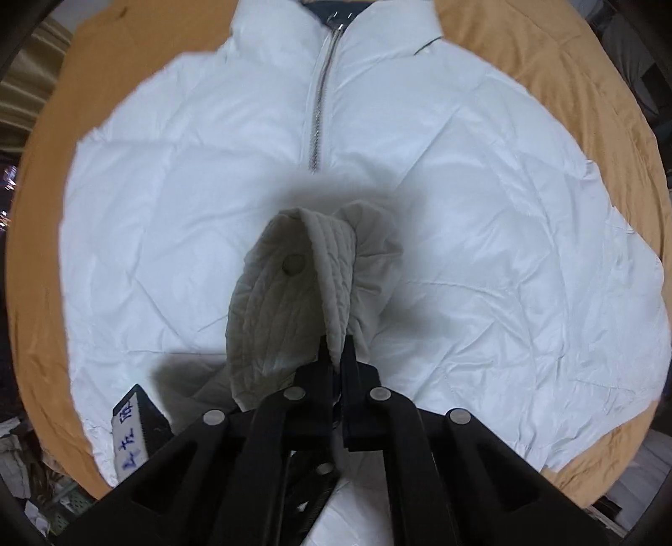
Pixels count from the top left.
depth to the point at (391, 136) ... 16.2cm
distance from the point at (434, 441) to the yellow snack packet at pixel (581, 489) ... not in the image
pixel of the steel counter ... not visible
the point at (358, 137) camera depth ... 16.5cm
